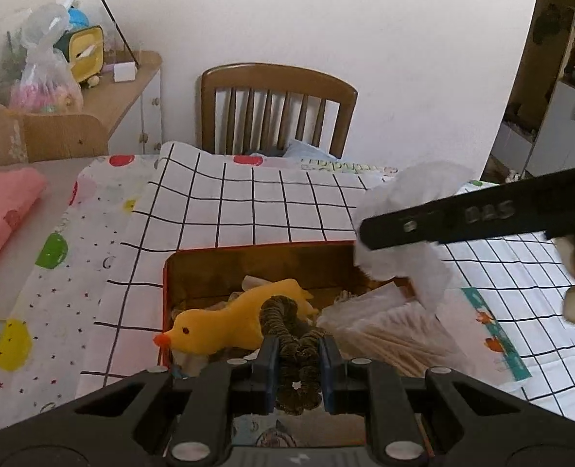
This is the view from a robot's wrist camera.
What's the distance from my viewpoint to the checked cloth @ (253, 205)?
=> The distance between the lens and the checked cloth @ (253, 205) is 42.6 cm.
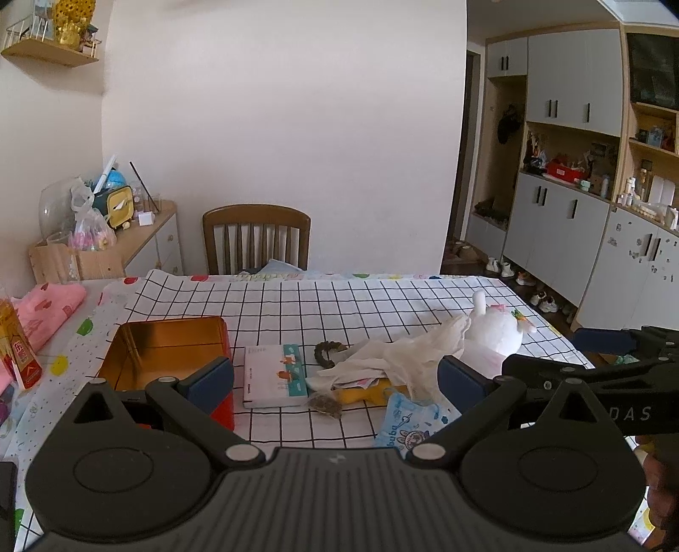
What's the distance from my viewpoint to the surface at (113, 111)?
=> The distance between the lens and the surface at (113, 111) is 94.6 cm.
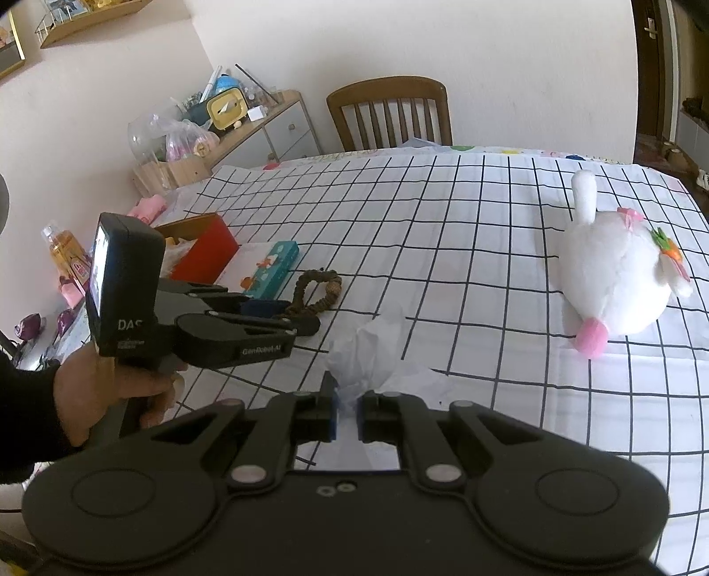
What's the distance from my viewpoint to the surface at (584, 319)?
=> The distance between the lens and the surface at (584, 319) is 21.0 cm.
